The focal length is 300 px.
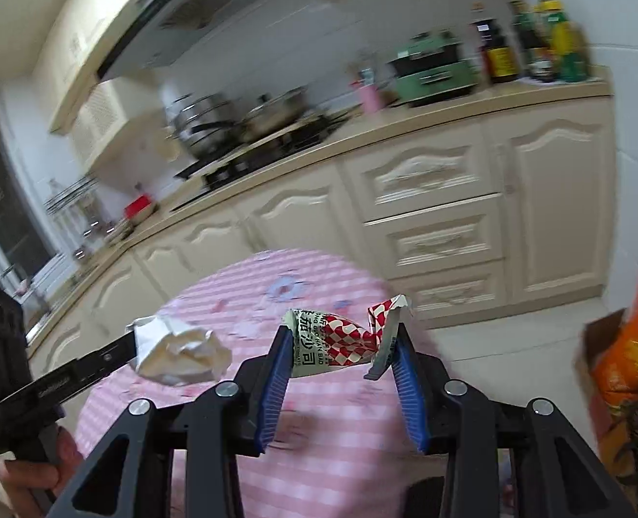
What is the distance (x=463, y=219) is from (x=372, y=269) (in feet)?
1.118

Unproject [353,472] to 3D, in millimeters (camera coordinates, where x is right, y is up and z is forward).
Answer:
(21, -150, 172)

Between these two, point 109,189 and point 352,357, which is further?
point 109,189

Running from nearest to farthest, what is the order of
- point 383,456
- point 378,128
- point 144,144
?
1. point 383,456
2. point 378,128
3. point 144,144

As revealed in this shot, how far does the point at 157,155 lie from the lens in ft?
5.421

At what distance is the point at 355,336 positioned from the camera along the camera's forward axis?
0.397 ft

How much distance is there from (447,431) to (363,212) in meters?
0.828

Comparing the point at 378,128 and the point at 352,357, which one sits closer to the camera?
the point at 352,357

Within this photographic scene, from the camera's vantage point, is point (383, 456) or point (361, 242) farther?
point (361, 242)

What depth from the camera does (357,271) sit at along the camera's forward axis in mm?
377

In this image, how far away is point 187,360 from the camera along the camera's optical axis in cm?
17.3

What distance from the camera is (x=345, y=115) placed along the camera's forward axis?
1.174 metres

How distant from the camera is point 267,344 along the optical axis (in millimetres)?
336

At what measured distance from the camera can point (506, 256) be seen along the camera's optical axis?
0.799m

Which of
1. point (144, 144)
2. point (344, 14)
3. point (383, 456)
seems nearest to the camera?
point (383, 456)

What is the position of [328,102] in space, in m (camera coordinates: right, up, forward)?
(0.033, 0.695, 1.204)

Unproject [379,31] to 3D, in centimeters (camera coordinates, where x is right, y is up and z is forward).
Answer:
(22.6, 93.0, 94.7)

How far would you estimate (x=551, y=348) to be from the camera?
0.757 meters

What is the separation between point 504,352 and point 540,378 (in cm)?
17.2

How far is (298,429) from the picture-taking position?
0.222 metres

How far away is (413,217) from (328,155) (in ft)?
0.977

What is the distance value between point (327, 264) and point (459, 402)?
360 millimetres

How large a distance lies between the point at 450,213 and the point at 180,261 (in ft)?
3.682
